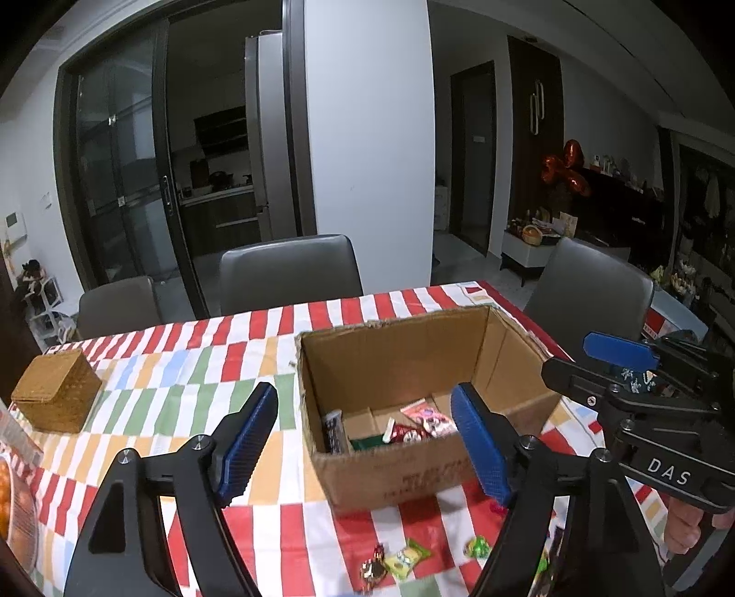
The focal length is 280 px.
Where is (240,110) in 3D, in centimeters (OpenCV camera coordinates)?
(-141.3, -232.3, 240.2)

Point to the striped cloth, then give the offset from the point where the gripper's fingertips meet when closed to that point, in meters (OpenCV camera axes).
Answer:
(184,368), offset (-0.345, 0.072, 0.326)

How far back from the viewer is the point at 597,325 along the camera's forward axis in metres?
0.60

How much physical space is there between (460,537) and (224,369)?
1.471ft

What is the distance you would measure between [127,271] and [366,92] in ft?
5.46

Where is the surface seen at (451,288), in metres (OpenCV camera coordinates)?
(0.216, -0.059, 0.672)

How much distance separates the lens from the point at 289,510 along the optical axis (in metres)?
0.25

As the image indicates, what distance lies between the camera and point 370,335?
30.1 centimetres

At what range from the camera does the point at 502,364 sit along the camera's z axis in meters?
0.31

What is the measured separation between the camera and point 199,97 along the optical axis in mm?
2154

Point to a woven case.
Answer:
(58, 397)

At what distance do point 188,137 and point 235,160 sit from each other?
0.73 metres

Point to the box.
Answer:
(404, 478)

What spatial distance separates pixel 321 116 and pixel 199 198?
247.2 cm

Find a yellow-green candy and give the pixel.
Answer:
[407,558]

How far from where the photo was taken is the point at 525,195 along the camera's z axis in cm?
213.3

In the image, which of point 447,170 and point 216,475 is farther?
point 447,170

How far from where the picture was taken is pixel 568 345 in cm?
69.1

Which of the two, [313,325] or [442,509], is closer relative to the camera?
[442,509]

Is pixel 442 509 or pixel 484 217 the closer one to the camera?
pixel 442 509

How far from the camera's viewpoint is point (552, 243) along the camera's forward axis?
202.3cm
